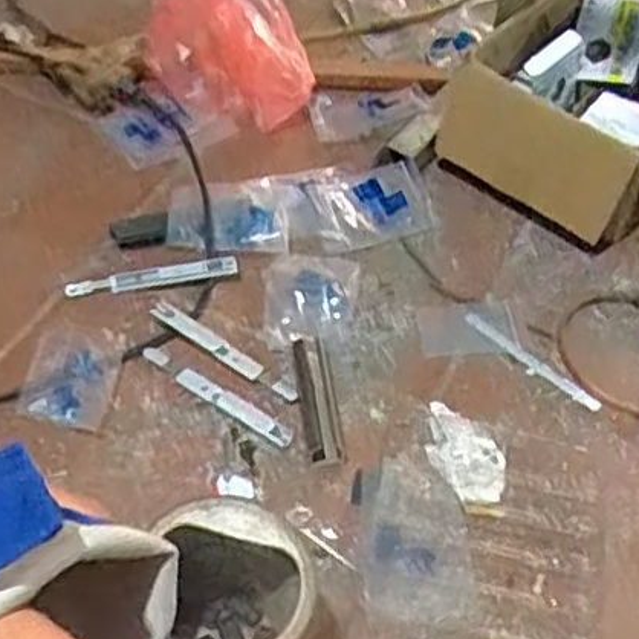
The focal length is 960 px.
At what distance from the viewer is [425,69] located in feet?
4.102

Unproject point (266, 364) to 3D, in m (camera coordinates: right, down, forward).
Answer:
(-0.053, 0.046, 0.971)

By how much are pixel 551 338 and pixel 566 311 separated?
0.147ft

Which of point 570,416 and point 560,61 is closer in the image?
point 570,416

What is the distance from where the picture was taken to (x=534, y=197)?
3.645 feet

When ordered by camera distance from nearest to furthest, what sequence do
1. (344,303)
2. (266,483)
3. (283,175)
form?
(266,483) → (344,303) → (283,175)

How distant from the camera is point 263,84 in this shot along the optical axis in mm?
1158

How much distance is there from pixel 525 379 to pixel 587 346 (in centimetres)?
9.4

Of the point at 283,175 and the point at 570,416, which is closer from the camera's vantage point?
the point at 570,416

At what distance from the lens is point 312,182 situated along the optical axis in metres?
1.127

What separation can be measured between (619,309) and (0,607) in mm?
909

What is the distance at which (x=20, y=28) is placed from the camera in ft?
4.140

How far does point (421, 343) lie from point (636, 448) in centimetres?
24.5

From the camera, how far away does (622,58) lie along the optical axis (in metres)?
1.148

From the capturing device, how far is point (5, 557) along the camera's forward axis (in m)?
0.250

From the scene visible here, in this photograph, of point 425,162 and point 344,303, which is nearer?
point 344,303

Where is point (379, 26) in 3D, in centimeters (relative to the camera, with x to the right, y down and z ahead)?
(8.5, -40.8, 135.6)

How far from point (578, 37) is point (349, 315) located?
1.430 ft

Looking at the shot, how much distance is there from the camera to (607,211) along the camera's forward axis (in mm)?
1071

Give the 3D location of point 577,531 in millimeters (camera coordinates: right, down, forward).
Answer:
(239, 196, 868)

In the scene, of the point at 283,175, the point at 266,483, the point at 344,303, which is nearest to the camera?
the point at 266,483

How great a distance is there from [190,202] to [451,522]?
0.463 meters

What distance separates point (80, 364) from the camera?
0.946m
